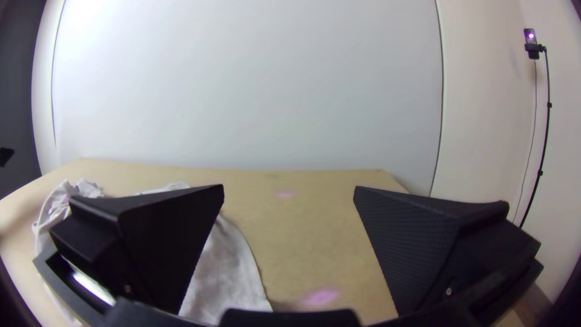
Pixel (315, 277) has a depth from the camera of 0.21 meters.
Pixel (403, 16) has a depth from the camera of 0.51 meters.
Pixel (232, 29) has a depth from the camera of 0.52 meters.
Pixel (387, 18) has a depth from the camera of 0.52 meters.
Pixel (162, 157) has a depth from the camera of 0.60 meters.
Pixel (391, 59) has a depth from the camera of 0.54 meters.
